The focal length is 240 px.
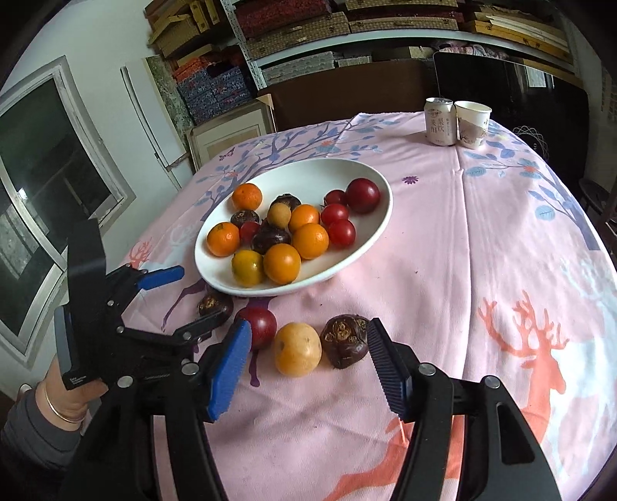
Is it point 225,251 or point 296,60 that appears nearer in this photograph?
point 225,251

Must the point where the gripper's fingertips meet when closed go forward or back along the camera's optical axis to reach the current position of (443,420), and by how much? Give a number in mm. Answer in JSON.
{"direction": "back", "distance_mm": 80}

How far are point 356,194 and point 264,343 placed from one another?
0.607 feet

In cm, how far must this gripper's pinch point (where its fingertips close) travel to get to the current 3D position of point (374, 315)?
8.5

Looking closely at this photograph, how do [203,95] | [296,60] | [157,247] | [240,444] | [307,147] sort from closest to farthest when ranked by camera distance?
[240,444] → [157,247] → [307,147] → [296,60] → [203,95]

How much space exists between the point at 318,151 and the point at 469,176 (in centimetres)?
30.9

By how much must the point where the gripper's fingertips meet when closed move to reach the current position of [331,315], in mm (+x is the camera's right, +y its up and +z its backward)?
(18, -11, -78)

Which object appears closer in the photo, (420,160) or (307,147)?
(420,160)

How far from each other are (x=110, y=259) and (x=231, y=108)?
116.1 cm

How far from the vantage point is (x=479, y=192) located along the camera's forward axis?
0.251m

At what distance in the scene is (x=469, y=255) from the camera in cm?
20.1

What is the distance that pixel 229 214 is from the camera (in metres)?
0.347

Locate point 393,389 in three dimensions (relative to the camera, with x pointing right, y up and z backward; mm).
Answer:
(31, -48, -77)

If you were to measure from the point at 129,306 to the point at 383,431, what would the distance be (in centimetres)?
39.7

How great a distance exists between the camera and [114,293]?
0.559ft

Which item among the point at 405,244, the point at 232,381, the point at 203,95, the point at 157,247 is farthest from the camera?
the point at 203,95

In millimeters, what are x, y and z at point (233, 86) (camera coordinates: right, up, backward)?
(-472, 1081, -1100)

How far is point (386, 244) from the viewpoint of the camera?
0.805ft

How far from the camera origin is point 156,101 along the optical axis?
101.5 cm

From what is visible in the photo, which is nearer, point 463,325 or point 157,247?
point 463,325

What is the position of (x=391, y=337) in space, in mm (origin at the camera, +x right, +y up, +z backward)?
(66, -60, -178)

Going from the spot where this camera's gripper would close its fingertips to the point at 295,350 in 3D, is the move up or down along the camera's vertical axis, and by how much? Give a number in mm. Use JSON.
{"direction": "down", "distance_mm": 27}

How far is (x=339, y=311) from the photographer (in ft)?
0.680

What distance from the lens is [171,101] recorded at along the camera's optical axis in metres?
1.118

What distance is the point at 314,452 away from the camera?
0.130m

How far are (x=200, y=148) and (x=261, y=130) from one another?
471 mm

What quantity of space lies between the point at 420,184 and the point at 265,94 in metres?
1.148
